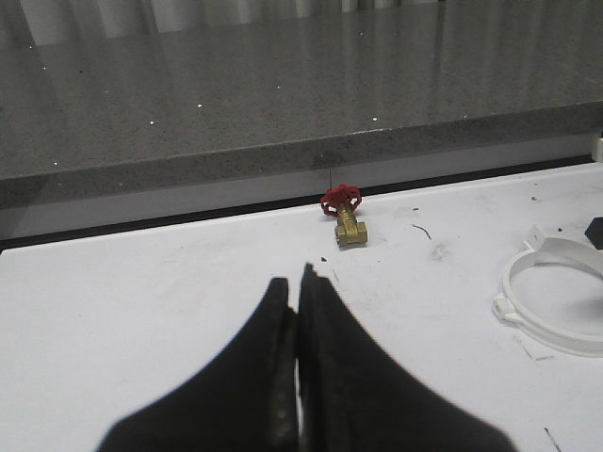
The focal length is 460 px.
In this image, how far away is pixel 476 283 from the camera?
470mm

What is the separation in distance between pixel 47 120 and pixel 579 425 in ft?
2.363

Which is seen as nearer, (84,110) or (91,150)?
(91,150)

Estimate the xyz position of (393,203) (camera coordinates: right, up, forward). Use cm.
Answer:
(11.8, 0.2, 60.0)

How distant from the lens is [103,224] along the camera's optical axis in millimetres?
594

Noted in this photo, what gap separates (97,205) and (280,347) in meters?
0.547

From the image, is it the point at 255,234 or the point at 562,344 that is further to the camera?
the point at 255,234

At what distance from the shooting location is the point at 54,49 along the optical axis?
1015mm

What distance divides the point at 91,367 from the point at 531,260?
0.440 m

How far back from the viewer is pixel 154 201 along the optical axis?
0.585m

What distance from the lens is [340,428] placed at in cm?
6.4

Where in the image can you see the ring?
(513, 305)

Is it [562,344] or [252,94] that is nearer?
[562,344]

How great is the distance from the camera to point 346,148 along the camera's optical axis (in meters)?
0.573

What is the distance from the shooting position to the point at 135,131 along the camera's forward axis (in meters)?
0.618

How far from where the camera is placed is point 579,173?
624 mm

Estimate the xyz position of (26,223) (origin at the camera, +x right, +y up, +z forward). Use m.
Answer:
(-0.340, -0.023, 0.576)

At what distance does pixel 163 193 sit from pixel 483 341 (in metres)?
0.397
